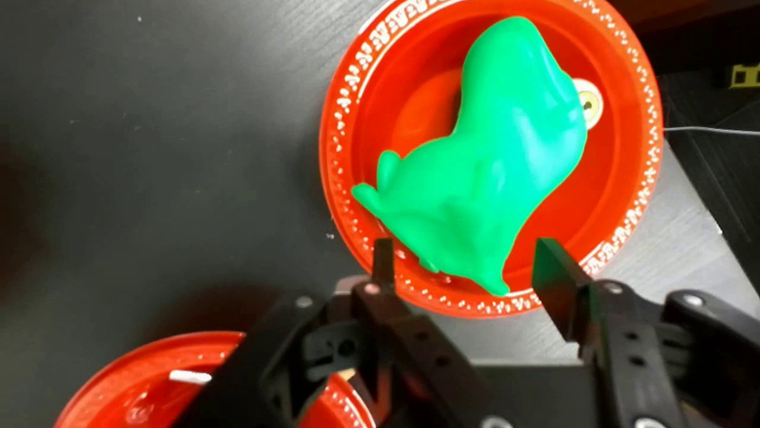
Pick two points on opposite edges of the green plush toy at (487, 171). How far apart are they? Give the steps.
Physical span ≈ 10.9 cm
Opposite edges: (417, 256), (568, 75)
Apparent span = sqrt((568 - 417)^2 + (256 - 75)^2) = 236 px
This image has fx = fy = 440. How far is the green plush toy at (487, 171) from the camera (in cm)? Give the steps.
Distance = focal length * physical span / apparent span = 440 * 10.9 / 236 = 20.3 cm
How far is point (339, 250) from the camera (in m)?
0.268
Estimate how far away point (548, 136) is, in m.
0.199
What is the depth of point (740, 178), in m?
1.120
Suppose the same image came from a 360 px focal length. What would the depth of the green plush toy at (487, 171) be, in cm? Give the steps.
Distance = focal length * physical span / apparent span = 360 * 10.9 / 236 = 16.6 cm
